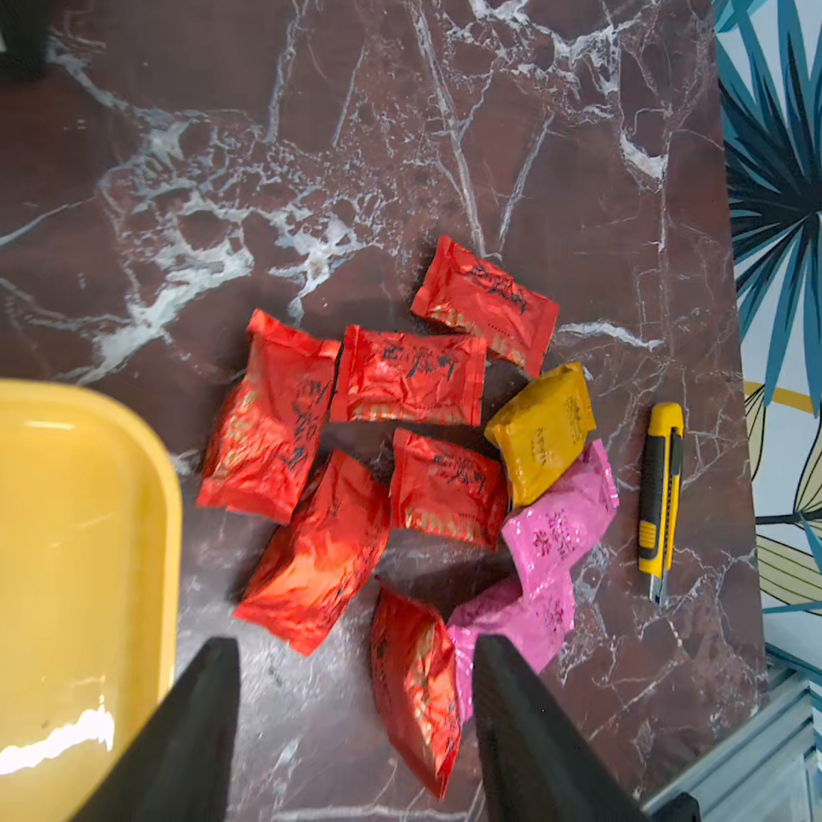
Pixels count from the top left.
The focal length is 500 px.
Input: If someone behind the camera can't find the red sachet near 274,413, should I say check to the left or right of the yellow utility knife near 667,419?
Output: Left
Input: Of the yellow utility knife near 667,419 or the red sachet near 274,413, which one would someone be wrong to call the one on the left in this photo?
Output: The yellow utility knife
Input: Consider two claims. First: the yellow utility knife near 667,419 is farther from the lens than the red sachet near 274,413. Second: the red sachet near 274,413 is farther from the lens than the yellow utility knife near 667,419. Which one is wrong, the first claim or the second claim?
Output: The second claim
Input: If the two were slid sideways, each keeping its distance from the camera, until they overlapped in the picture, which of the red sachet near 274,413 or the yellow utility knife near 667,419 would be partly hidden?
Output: The yellow utility knife
